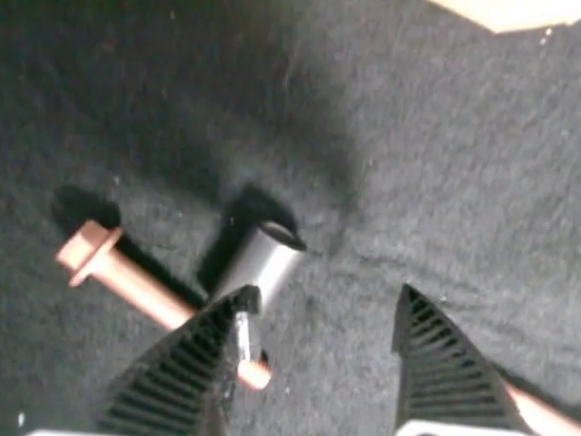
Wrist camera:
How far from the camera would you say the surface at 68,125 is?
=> about 5.5 in
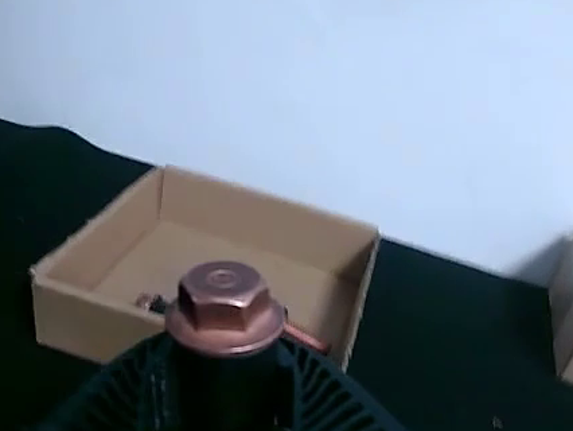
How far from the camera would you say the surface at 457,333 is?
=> about 15.1 in
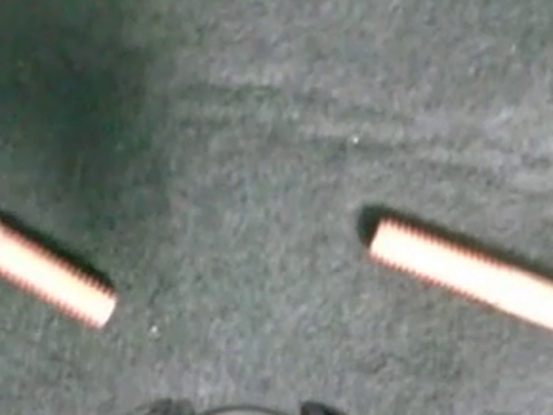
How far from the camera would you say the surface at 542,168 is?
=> about 7.8 in
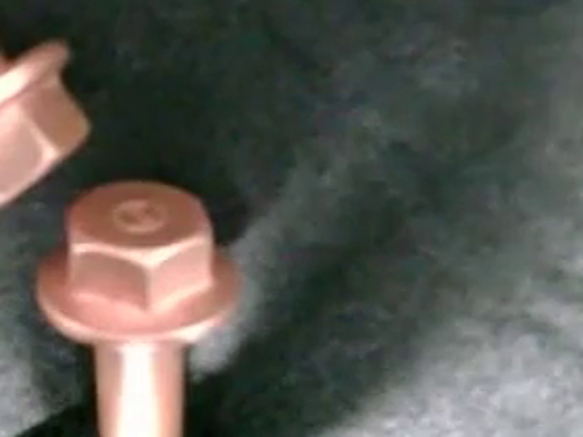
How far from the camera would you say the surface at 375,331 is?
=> about 4.4 in
